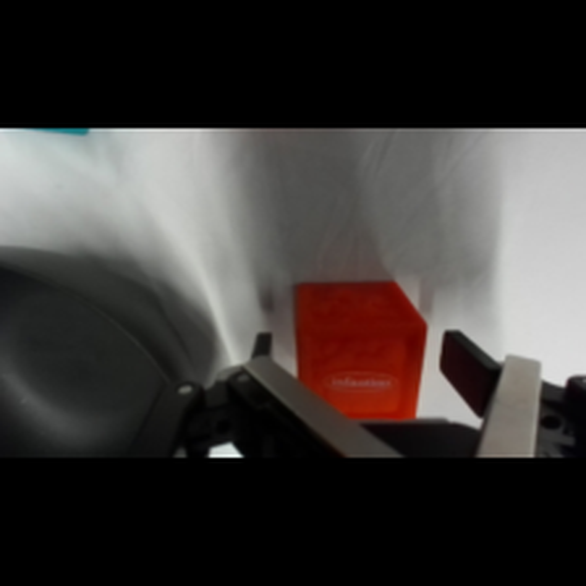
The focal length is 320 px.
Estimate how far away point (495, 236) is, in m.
0.17
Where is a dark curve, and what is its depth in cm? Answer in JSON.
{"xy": [79, 359], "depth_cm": 19.7}
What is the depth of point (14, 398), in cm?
20.0
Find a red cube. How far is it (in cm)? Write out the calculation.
Pixel: (359, 346)
Endpoints: (296, 350), (422, 350)
Span in pixels = 422 - 296 = 126 px
True span: about 5.6 cm
Depth = focal length * true span / span in pixels = 320 * 5.6 / 126 = 14.2 cm
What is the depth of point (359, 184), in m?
0.16
